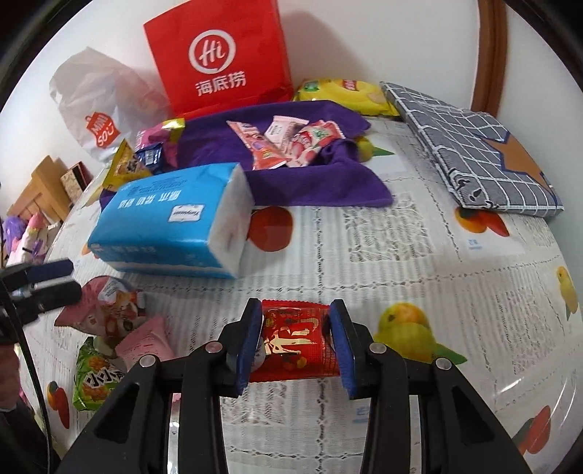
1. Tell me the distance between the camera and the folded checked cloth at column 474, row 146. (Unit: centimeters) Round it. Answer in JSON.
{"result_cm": 23}
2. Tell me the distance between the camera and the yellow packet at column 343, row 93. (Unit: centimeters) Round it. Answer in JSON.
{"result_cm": 31}
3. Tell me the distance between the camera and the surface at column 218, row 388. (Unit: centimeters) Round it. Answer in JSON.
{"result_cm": 6}
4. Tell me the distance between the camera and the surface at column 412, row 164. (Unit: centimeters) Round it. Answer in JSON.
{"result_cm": 24}
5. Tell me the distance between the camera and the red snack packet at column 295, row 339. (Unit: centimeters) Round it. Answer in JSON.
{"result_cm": 10}
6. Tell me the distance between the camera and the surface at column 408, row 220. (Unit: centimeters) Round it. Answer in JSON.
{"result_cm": 19}
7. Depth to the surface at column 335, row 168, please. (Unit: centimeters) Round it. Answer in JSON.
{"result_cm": 19}
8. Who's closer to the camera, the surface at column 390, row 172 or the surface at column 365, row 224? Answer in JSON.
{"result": "surface at column 365, row 224"}
